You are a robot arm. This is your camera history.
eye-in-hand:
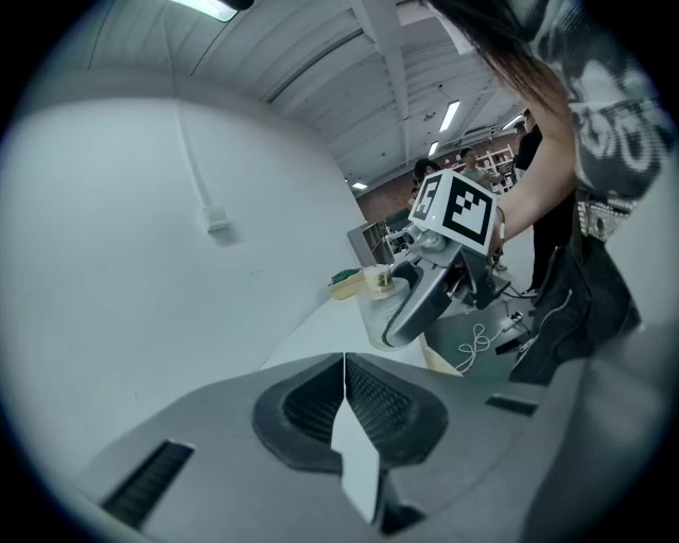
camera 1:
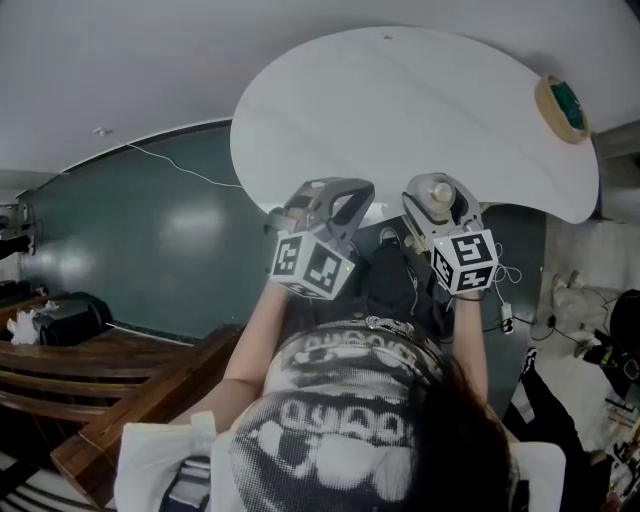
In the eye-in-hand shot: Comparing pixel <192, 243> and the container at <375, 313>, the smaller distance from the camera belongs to the container at <375, 313>.
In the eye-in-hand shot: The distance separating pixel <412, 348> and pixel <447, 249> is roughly 0.265 m.
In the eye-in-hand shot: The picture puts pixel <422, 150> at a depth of 3.845 m.
